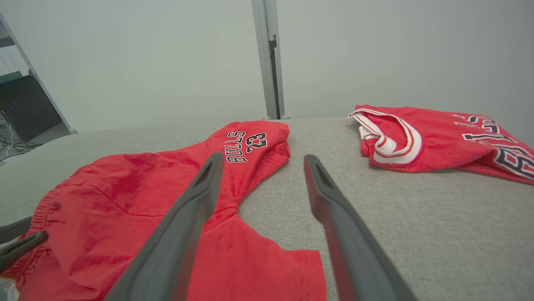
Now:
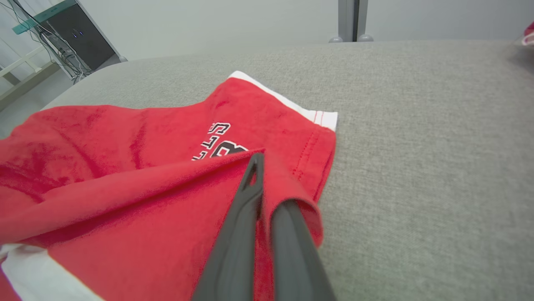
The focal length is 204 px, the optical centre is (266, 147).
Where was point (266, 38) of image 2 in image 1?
[214, 116]
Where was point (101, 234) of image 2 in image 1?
[120, 221]
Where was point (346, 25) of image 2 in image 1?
[272, 109]
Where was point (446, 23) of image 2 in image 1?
[332, 108]
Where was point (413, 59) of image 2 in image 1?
[301, 128]
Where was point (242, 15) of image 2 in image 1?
[195, 99]
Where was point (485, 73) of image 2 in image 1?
[333, 133]
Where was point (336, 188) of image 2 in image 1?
[258, 188]
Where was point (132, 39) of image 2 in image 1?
[86, 113]
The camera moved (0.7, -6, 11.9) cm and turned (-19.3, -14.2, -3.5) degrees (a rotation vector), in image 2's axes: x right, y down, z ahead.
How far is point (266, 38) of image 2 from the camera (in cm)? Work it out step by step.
Same point in image 1: (214, 116)
Lens distortion: small
Corrected for the turn = (214, 116) rotated by (19.3, 14.2, 3.5) degrees = (267, 39)
Shift in x = 267 - 266 = 1 px, too small to triangulate
Depth by eye ≈ 61.6 cm
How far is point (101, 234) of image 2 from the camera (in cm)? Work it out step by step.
Same point in image 1: (120, 221)
Lens distortion: small
Corrected for the turn = (120, 221) rotated by (19.3, 14.2, 3.5) degrees = (190, 139)
Shift in y = 139 - 234 = -95 px
Pixels from centre = 139 - 147 = -8 px
Depth = (focal length × move down - pixels from centre × move ahead) / shift = (204 × (-6) - (-8) × 11.9) / (-95) = (-1224 - (-95.2)) / (-95) = -1128.8 / (-95) = 11.9 cm
